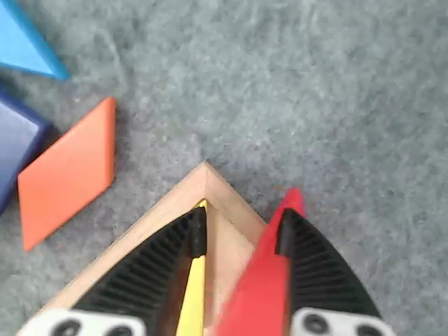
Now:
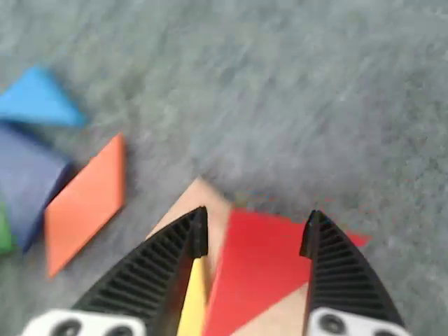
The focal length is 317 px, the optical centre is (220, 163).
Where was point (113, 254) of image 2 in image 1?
[99, 230]
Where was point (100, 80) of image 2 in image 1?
[87, 17]
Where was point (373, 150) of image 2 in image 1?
[419, 150]
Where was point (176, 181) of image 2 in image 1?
[177, 160]
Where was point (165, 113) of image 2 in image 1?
[171, 73]
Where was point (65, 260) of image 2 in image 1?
[44, 234]
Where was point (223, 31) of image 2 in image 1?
out of view
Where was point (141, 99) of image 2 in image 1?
[141, 51]
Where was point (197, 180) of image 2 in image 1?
[202, 165]
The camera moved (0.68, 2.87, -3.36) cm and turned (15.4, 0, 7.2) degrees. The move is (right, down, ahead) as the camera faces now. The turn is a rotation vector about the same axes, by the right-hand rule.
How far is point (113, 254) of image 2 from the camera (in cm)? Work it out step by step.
Same point in image 1: (99, 230)
Lens distortion: small
Corrected for the turn = (99, 230) rotated by (-15.4, 0, -7.2) degrees = (102, 344)
Disparity in y = 344 - 254 = 90 px
Pixels from centre = 344 - 163 = 181 px
Depth = (focal length * move down - pixels from centre * move ahead) / disparity = (317 * 2.87 - 181 * (-3.36)) / 90 = (909.79 - (-608.16)) / 90 = 1517.95 / 90 = 16.9 cm
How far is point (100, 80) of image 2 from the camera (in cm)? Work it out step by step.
Same point in image 1: (87, 17)
Lens distortion: small
Corrected for the turn = (87, 17) rotated by (-15.4, 0, -7.2) degrees = (86, 127)
Disparity in y = 127 - 80 = 47 px
Pixels from centre = 127 - 163 = -36 px
Depth = (focal length * move down - pixels from centre * move ahead) / disparity = (317 * 2.87 - (-36) * (-3.36)) / 47 = (909.79 - 120.96) / 47 = 788.83 / 47 = 16.8 cm
